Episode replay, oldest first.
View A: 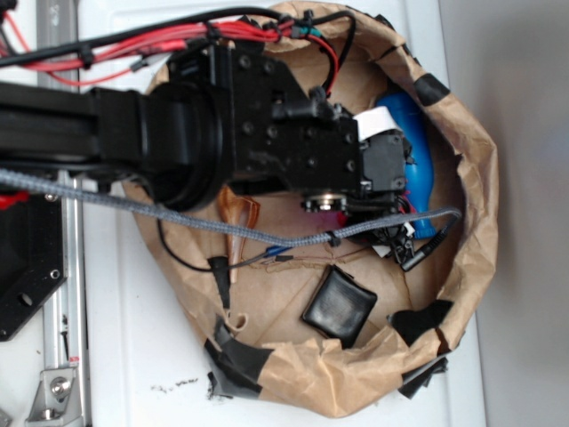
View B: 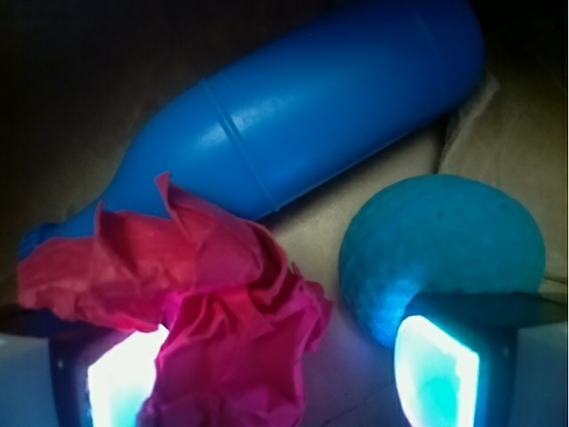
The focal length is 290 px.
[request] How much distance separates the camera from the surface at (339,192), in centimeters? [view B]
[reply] 7.6 cm
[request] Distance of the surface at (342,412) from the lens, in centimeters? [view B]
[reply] 6.8 cm
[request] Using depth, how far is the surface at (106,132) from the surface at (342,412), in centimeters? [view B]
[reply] 9.9 cm
